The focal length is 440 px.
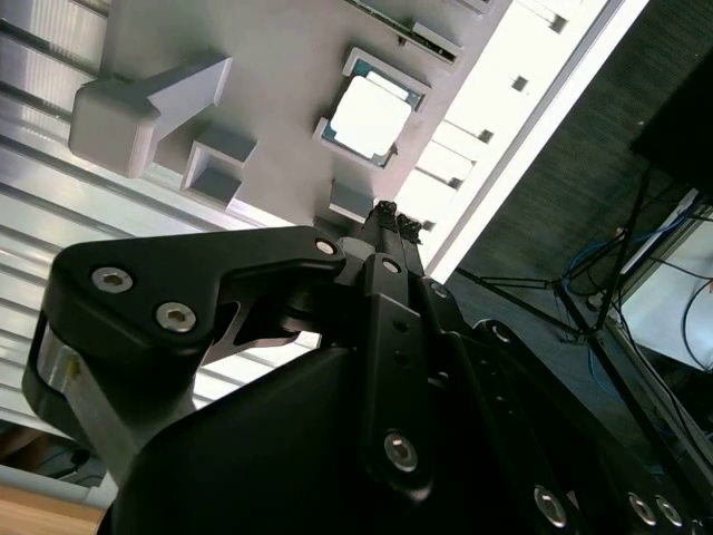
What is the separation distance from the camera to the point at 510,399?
85mm

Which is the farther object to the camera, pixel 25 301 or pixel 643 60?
pixel 643 60

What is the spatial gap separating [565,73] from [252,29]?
205 millimetres

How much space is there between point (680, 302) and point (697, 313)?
0.259 feet

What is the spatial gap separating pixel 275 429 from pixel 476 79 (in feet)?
0.942

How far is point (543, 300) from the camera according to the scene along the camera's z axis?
137.7 centimetres

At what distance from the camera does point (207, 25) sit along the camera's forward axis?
27.4cm

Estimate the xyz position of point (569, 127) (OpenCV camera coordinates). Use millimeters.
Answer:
(557, -356, 1135)

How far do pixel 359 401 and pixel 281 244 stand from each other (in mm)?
48

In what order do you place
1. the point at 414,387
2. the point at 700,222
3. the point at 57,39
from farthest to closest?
the point at 700,222
the point at 57,39
the point at 414,387

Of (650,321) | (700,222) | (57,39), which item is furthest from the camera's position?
(650,321)

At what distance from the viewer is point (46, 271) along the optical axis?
38.1 cm

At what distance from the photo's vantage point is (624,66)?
1.052 metres

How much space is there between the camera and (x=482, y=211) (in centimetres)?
34.5

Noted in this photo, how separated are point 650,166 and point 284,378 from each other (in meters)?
1.385

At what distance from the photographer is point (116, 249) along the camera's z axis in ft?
0.263

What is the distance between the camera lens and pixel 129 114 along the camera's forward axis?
16.7 cm

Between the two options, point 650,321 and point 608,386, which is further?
point 608,386

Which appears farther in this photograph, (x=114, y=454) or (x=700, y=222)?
(x=700, y=222)

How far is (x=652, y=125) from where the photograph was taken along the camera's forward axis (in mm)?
1110

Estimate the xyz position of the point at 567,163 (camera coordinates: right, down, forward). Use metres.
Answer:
(0.575, -0.276, 1.187)

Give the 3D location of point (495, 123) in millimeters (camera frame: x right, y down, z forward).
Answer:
(99, -100, 309)

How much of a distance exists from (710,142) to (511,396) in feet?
4.618
